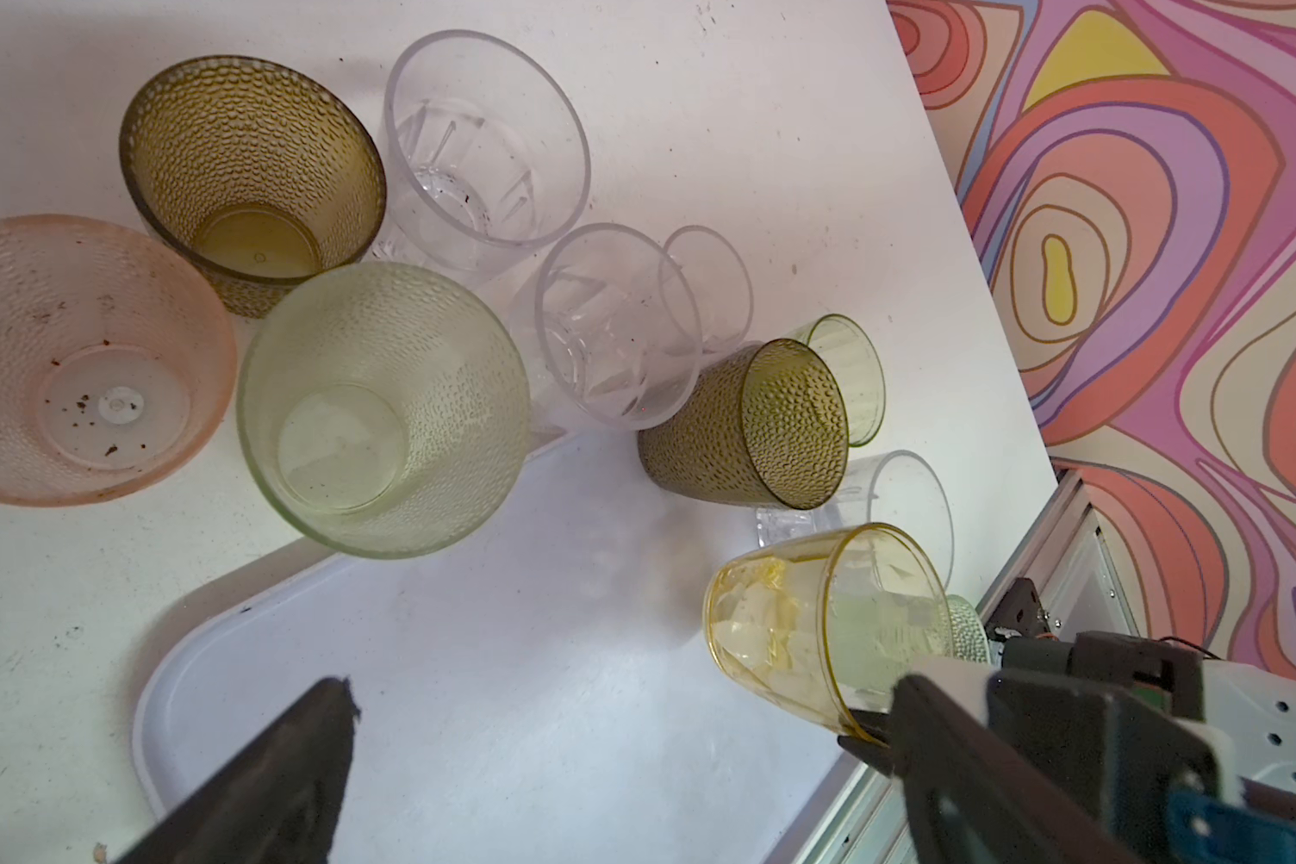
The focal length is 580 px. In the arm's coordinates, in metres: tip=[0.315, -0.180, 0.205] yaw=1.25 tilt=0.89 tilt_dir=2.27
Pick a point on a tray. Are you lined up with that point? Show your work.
Tray: at (574, 773)
Going straight down, the gripper lands at: (372, 617)
Offset right in the image ≈ 0.101 m
Offset up in the image ≈ -0.074 m
Image right, in the arm's axes = (cos(yaw), sin(yaw)) = (cos(1.25), sin(1.25)) = (0.315, 0.949)
Image up, in the arm's axes = (-sin(yaw), cos(yaw)) = (-0.949, 0.315)
Move = offset right × image right + offset up × image up = 0.101 × (0.315, 0.949) + (-0.074) × (-0.949, 0.315) = (0.102, 0.073) m
Target = tip + move = (0.315, -0.180) + (0.102, 0.073) = (0.417, -0.107) m
Distance to move = √(0.102² + 0.073²) = 0.125 m
Lined up (within 0.02 m)? 0.125 ≥ 0.02, so no
